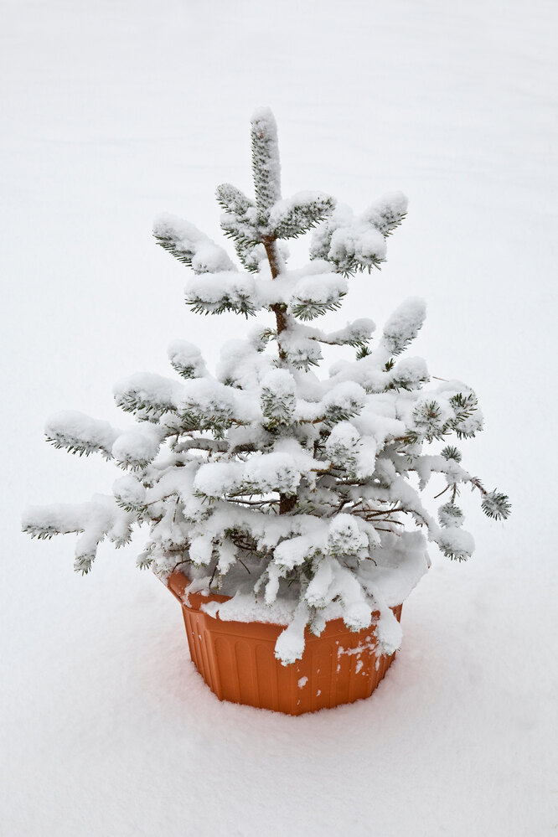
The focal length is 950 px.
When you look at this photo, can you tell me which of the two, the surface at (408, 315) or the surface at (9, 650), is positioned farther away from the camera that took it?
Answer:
I think the surface at (9, 650).
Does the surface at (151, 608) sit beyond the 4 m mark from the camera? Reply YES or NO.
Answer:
NO
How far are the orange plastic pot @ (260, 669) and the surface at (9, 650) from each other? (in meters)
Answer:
Estimated: 0.45 m.
